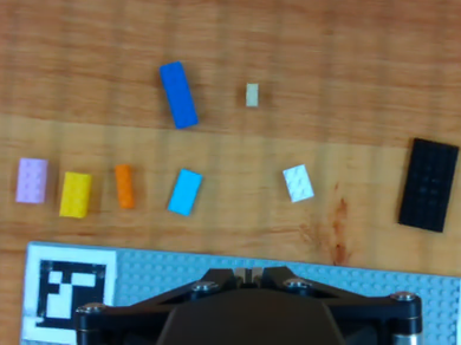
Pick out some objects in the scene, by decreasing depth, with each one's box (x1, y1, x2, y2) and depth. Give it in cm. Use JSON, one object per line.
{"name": "blue lego brick", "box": [168, 169, 202, 216], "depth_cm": 39.6}
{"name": "pink lego brick", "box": [17, 158, 48, 203], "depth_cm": 39.6}
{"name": "yellow lego brick", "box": [59, 171, 91, 219], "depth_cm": 39.4}
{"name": "orange lego brick", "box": [115, 165, 135, 209], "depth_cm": 39.4}
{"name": "blue lego brick", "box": [160, 61, 199, 129], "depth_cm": 39.3}
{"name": "white lego brick", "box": [284, 164, 314, 203], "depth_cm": 39.0}
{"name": "white lego brick", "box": [246, 84, 259, 108], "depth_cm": 38.9}

